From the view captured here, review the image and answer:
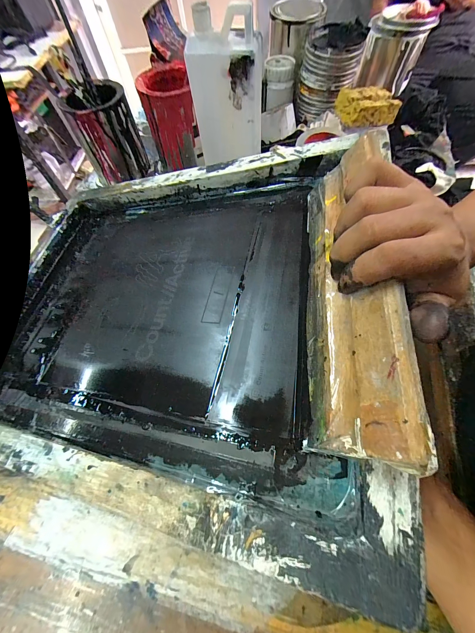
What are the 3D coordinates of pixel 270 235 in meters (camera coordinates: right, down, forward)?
(0.040, -0.098, 0.306)

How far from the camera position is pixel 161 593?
0.818ft

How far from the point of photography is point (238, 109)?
0.369 metres

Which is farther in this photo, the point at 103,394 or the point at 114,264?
the point at 114,264

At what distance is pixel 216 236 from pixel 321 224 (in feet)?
0.467

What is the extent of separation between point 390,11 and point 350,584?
82.1 centimetres

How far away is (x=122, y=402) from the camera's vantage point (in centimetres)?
25.7

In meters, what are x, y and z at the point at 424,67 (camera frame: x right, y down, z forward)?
(0.844, -1.121, 1.141)

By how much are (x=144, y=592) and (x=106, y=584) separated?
0.041 meters

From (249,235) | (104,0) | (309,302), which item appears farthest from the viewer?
(104,0)

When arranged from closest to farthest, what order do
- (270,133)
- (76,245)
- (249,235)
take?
(249,235) < (76,245) < (270,133)

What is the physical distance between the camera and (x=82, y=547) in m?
0.268

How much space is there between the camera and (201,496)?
16.7 cm

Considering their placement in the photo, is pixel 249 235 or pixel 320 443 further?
pixel 249 235

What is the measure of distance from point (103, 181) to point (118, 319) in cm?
37.8

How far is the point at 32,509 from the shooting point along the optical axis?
0.287m

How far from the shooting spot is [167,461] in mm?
214

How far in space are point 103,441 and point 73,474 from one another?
0.038 m

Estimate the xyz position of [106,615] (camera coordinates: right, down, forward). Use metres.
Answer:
(-0.127, 0.290, 0.245)

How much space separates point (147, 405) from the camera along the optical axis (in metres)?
0.245

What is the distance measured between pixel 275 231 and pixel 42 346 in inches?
13.38

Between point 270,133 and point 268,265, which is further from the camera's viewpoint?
point 270,133

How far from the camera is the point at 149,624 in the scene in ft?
0.789
